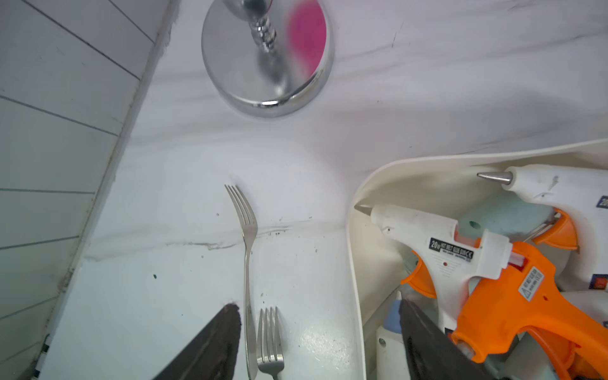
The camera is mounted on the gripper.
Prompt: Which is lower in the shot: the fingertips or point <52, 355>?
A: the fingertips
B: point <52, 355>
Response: B

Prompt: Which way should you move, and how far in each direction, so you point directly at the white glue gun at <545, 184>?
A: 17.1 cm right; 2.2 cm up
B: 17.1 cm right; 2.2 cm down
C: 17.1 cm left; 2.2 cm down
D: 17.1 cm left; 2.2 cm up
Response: A

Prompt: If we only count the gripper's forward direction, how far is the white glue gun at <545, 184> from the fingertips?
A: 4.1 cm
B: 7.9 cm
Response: B

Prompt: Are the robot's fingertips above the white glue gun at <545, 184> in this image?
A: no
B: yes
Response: A

